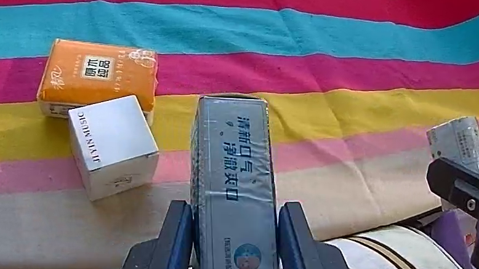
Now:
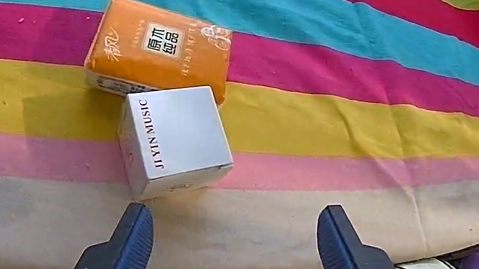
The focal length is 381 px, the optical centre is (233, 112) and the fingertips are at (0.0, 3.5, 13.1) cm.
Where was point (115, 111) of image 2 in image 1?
[66, 131]
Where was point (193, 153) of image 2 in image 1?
[126, 149]
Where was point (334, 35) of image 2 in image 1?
[261, 42]
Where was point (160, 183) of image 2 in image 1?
[100, 176]
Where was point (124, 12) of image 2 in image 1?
[65, 51]
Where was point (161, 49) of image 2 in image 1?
[96, 75]
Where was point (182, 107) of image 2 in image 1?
[113, 114]
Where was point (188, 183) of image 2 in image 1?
[127, 176]
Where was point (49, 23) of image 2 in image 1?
[10, 71]
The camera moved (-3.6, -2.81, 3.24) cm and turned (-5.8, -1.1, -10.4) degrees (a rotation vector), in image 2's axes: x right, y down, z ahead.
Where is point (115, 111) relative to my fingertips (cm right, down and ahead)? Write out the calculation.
Same point in image 1: (66, 131)
Lens distortion: noticeable, but triangulation still works here
Without the rotation = (66, 131) rotated by (5.8, 1.1, 10.4) degrees = (77, 63)
Parallax in y = 63 - 111 = -48 px
Pixels from centre = 63 - 112 = -49 px
Depth = (focal length * move down - pixels from centre * move ahead) / parallax = (381 * (-2.81) - (-49) * 3.24) / (-48) = (-1070.61 - (-158.76)) / (-48) = -911.85 / (-48) = 19.0 cm
Right of the camera: about -6.1 cm
Down from the camera: about -0.1 cm
Offset = (right, down, depth) - fingertips = (-6.1, -0.1, 19.0) - (0.0, 3.5, 13.1) = (-6.1, -3.6, 5.9) cm
Is that point where the fingertips would close? no
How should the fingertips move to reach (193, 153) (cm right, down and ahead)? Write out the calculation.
Same point in image 1: (126, 149)
Lens distortion: small
Without the rotation = (126, 149) rotated by (5.8, 1.1, 10.4) degrees = (133, 91)
Parallax in y = 91 - 153 = -62 px
Pixels from centre = 91 - 112 = -21 px
Depth = (focal length * move down - pixels from centre * move ahead) / parallax = (381 * (-2.81) - (-21) * 3.24) / (-62) = (-1070.61 - (-68.04)) / (-62) = -1002.57 / (-62) = 16.2 cm
Right of the camera = (x - centre x) * depth / focal length = (193 - 233) * 16.2 / 381 = -1.7 cm
Down from the camera = (y - centre y) * depth / focal length = (153 - 112) * 16.2 / 381 = 1.7 cm
Offset = (right, down, depth) - fingertips = (-1.7, 1.7, 16.2) - (0.0, 3.5, 13.1) = (-1.7, -1.8, 3.1) cm
Is that point where the fingertips would close? no
